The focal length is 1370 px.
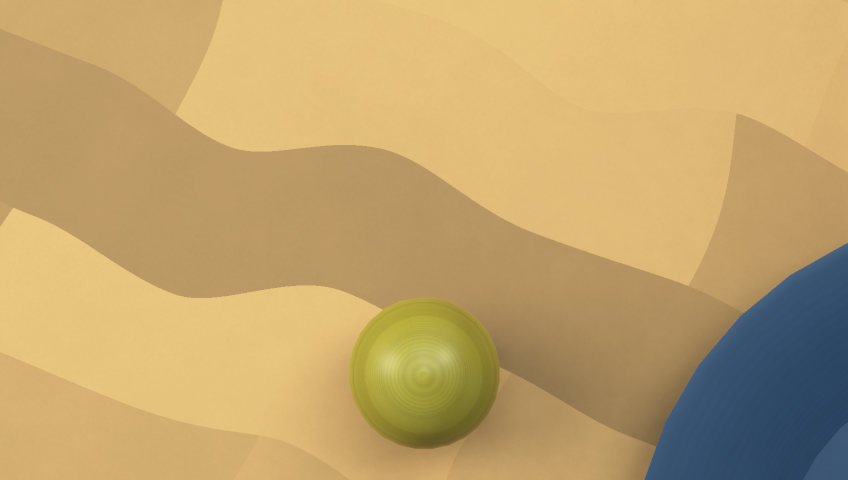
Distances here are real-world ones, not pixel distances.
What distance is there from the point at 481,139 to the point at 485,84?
0.014m

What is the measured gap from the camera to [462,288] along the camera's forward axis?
34.6 centimetres

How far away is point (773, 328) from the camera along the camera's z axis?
0.329m

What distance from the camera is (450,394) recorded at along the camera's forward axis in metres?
0.310

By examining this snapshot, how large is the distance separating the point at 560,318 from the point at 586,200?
3.1 cm

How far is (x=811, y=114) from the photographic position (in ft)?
1.141

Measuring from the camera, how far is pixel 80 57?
35.1 centimetres

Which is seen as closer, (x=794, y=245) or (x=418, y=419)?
(x=418, y=419)

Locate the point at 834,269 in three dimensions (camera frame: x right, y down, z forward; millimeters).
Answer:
(99, 7, 329)

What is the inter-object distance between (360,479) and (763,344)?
10.5cm

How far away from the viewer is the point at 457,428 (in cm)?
31.5

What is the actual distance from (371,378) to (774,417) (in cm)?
10.0

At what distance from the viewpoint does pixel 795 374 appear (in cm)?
33.2

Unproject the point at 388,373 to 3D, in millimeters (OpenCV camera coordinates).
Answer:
(-8, 30, 311)

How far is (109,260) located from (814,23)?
18.9 cm

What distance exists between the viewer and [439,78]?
349 mm

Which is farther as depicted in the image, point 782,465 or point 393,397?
point 782,465

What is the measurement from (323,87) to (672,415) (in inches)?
4.70

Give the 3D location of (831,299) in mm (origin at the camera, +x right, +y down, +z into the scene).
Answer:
(98, 14, 330)

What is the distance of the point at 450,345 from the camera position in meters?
0.311
